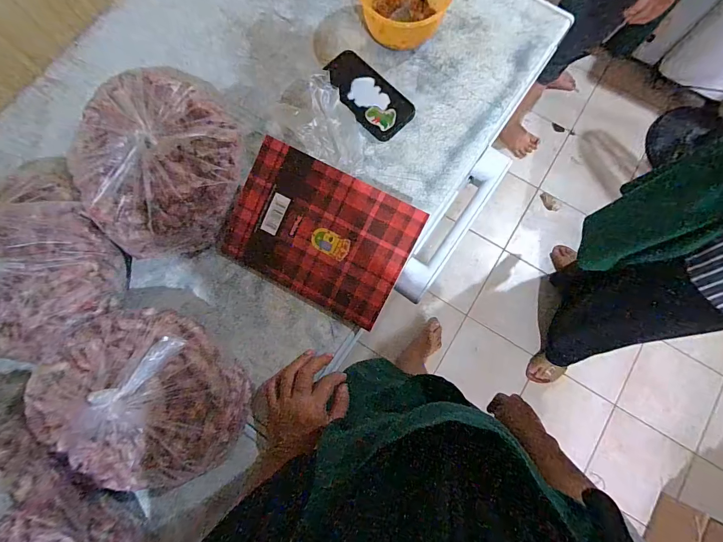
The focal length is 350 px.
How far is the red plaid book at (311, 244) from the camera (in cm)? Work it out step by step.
Opposite edges: (238, 193), (399, 273)
True span ≈ 24.4 cm
Span in pixels = √((399 − 238)² + (273 − 193)²) = 180 px
Depth = focal length × true span / span in pixels = 350 × 24.4 / 180 = 47.4 cm
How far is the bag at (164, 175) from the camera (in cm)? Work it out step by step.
Opposite edges: (153, 66), (153, 257)
True span ≈ 26.0 cm
Span in pixels = 257 − 66 = 191 px
Depth = focal length × true span / span in pixels = 350 × 26.0 / 191 = 47.6 cm
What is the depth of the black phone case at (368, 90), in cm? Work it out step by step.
Opposite edges: (332, 59), (401, 129)
True span ≈ 15.3 cm
Span in pixels = √((401 − 332)² + (129 − 59)²) = 98 px
Depth = focal length × true span / span in pixels = 350 × 15.3 / 98 = 54.6 cm
